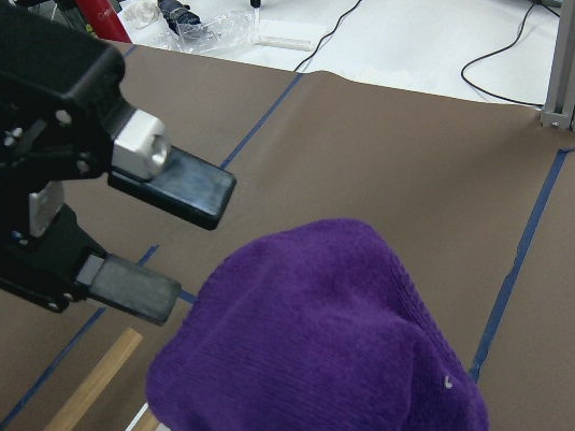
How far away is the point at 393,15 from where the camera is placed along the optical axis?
1021 millimetres

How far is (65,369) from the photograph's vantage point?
0.557m

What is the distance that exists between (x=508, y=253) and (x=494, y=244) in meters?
0.017

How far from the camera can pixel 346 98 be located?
72.3 centimetres

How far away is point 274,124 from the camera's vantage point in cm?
73.0

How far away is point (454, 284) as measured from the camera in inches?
19.43

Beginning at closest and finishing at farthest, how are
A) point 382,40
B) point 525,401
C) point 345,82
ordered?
point 525,401
point 345,82
point 382,40

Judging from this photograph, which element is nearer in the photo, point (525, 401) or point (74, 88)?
point (74, 88)

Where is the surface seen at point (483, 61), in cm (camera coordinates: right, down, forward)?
(34.1, -26.8, 85.5)

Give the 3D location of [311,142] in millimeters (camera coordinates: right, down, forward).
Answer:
(33, -101, 684)

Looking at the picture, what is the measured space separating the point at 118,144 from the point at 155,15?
119.9 cm

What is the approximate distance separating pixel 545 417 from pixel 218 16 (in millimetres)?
1051

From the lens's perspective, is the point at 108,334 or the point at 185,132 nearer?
the point at 108,334

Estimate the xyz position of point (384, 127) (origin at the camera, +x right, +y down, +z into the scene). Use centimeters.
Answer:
(13.0, -11.9, 66.3)

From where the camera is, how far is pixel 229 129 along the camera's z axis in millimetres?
751

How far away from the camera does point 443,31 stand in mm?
942

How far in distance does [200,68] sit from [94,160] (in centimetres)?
71.7

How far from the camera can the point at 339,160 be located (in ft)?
2.122

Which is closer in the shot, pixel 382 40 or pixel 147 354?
pixel 147 354

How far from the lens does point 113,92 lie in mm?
206

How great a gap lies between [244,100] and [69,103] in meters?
0.614

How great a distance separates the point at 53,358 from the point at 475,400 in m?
0.532

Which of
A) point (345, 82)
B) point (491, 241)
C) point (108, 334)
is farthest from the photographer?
point (345, 82)
